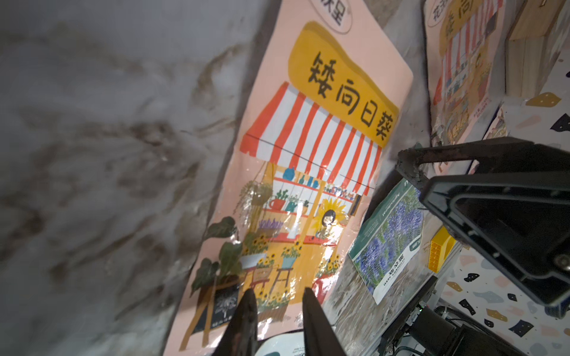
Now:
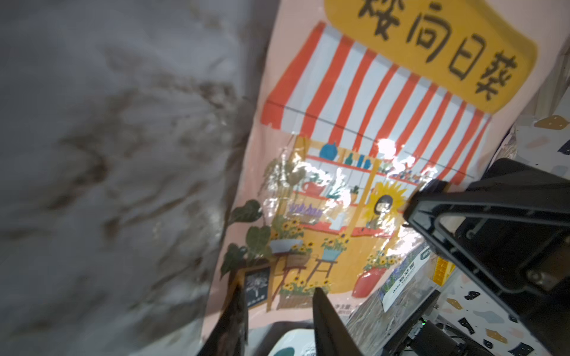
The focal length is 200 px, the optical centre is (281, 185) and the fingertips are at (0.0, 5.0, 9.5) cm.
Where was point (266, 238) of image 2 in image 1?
[238, 254]
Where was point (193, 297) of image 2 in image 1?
[160, 321]
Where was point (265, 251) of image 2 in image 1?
[236, 267]
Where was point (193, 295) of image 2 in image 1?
[160, 319]
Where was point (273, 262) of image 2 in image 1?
[242, 278]
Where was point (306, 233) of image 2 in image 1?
[270, 245]
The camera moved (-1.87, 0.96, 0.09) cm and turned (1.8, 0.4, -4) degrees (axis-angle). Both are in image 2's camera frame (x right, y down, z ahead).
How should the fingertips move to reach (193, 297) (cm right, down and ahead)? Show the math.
In image 1: (160, 321)
Lens distortion: small
Without the rotation = (160, 321) rotated by (-1.8, -0.4, 4) degrees = (146, 322)
Parallax in x = 146 - 193 = -47 px
Pixels from centre = 146 - 281 = -135 px
Depth = (focal length × move right - pixels from centre × move ahead) / parallax = (200 × (-1.87) - (-135) × 0.09) / (-47) = (-374 - (-12.15)) / (-47) = -361.85 / (-47) = 7.7 cm
Right of the camera ≈ -3.4 cm
Down from the camera ≈ 4.0 cm
Offset = (right, down, depth) - fingertips = (-3.4, 4.0, 7.7) - (0.0, 5.0, 9.5) = (-3.4, -1.0, -1.8) cm
Between the fingers? maybe
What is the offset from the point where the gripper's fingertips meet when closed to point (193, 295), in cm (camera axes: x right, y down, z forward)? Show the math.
In image 1: (160, 319)
Lens distortion: small
Without the rotation = (160, 319) rotated by (-1.8, -0.4, 4) degrees = (146, 320)
Parallax in x = 146 - 193 = -47 px
Pixels from centre = 146 - 281 = -135 px
Depth = (focal length × move right - pixels from centre × move ahead) / parallax = (200 × (-1.87) - (-135) × 0.09) / (-47) = (-374 - (-12.15)) / (-47) = -361.85 / (-47) = 7.7 cm
Right of the camera ≈ -3.4 cm
Down from the camera ≈ 3.9 cm
Offset = (right, down, depth) - fingertips = (-3.4, 3.9, 7.7) - (0.0, 5.0, 9.5) = (-3.4, -1.1, -1.8) cm
Between the fingers? no
